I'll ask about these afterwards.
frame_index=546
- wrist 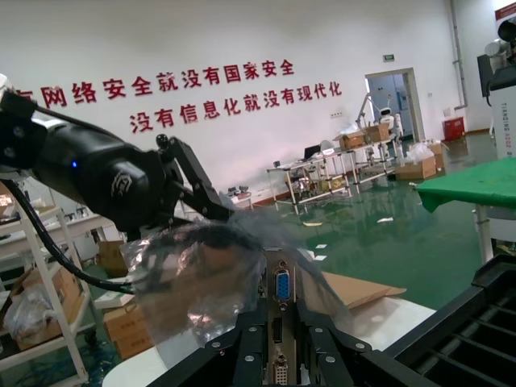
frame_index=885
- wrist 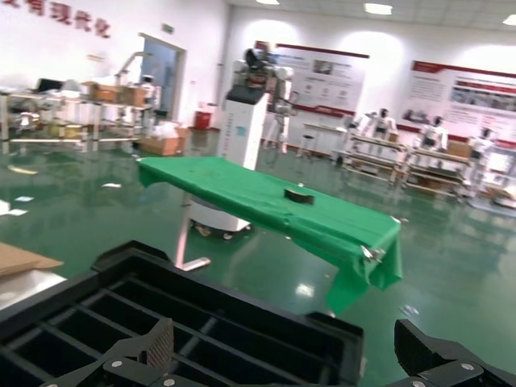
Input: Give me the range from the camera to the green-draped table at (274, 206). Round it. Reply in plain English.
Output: Seen from the camera, the green-draped table at (274, 206) lies at a depth of 1.3 m.
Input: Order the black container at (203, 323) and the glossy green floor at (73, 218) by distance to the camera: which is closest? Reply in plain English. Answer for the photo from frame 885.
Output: Of the glossy green floor at (73, 218) and the black container at (203, 323), the one nearer the lens is the black container.
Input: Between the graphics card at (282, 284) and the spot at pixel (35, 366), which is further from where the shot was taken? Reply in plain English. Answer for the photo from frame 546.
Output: Of the spot at pixel (35, 366) and the graphics card at (282, 284), the one farther from the camera is the spot at pixel (35, 366).
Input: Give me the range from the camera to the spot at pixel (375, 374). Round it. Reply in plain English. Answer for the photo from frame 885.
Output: The z-distance from the camera to the spot at pixel (375, 374) is 1.5 m.
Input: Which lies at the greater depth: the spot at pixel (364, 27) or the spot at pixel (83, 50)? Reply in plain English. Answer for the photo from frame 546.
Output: Between the spot at pixel (364, 27) and the spot at pixel (83, 50), the more distant from the lens is the spot at pixel (364, 27).
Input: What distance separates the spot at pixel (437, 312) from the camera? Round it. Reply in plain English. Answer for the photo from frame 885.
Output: The camera is separated from the spot at pixel (437, 312) by 2.2 m.
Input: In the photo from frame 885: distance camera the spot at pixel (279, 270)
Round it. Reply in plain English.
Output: The spot at pixel (279, 270) is at a depth of 2.3 m.
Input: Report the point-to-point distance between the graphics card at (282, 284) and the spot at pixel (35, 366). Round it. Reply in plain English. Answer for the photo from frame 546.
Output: The distance from the graphics card at (282, 284) to the spot at pixel (35, 366) is 2.8 m.
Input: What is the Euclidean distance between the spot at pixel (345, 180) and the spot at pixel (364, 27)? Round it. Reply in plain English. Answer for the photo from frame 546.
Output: The 3D distance between the spot at pixel (345, 180) and the spot at pixel (364, 27) comes to 3.1 m.
